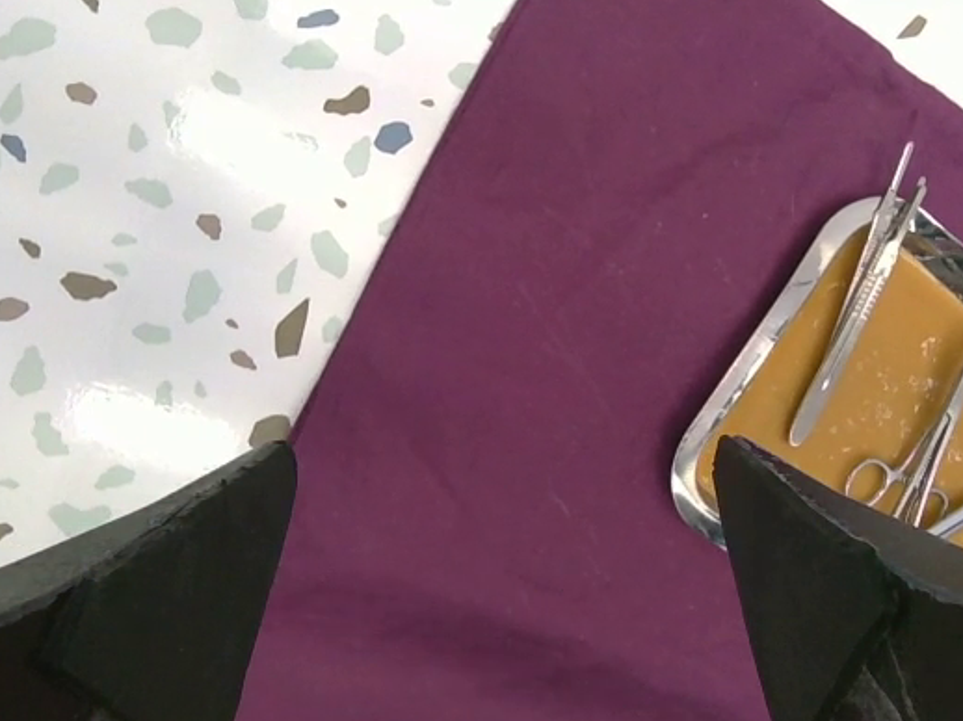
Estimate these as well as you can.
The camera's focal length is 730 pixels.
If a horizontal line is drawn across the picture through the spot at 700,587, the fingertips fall above it.
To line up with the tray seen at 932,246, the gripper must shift right.
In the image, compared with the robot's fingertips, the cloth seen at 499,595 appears lower.
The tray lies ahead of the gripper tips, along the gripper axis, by 18.4cm.
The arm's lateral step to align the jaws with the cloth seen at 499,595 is 1.3cm left.
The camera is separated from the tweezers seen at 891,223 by 34.7cm.
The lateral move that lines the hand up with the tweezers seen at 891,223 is 17.6cm right.
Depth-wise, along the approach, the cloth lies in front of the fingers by 5.1cm.
